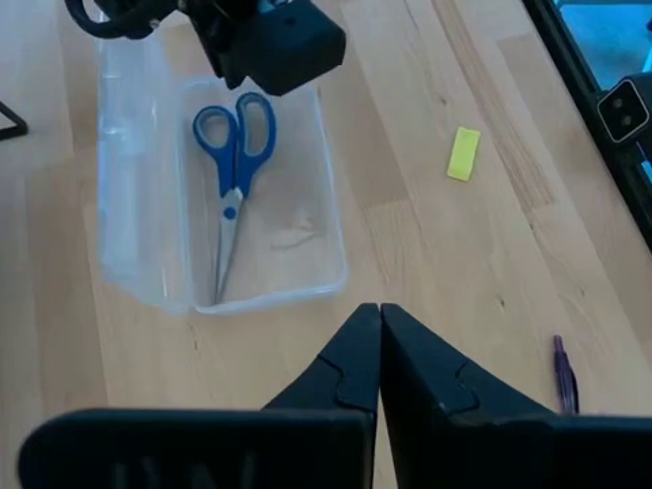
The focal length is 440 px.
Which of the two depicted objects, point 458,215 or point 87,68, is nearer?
point 458,215

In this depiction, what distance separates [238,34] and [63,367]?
292 millimetres

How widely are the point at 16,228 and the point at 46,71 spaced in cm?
16.8

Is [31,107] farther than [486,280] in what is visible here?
Yes

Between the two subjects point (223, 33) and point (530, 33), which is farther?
point (530, 33)

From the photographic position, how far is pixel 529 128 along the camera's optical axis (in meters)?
0.417

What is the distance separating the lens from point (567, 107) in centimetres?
42.4

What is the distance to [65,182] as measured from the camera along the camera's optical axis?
40.7cm

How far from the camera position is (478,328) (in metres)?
0.362

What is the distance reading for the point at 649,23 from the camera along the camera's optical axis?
1.494 m

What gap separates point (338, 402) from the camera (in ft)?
0.197

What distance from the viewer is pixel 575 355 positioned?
0.354 meters

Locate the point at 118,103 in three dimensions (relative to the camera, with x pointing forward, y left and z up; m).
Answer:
(0.416, 0.194, 0.131)

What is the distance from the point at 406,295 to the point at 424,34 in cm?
27.4

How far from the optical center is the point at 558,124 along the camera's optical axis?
1.374 feet

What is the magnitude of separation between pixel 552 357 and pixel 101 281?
38.4cm

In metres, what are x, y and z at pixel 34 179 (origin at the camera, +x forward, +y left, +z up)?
(0.409, 0.268, 0.059)
